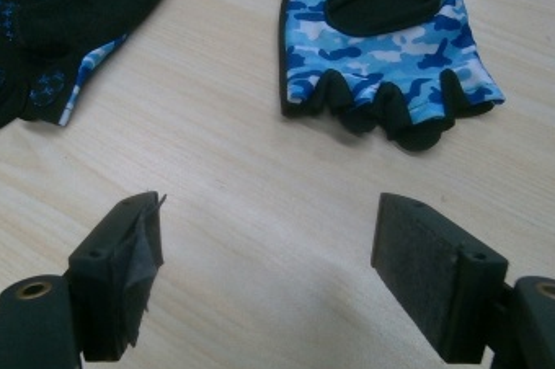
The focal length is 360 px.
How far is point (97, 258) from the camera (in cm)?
6.5
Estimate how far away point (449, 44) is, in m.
0.17
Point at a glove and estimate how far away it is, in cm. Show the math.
Position in the image: (381, 59)
Edges: (281, 72), (487, 72)
Span in pixels = 487 - 281 = 206 px
Real span ~ 9.2 cm
Distance from the camera = focal length * real span / span in pixels = 360 * 9.2 / 206 = 16.1 cm
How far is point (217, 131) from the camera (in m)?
0.16
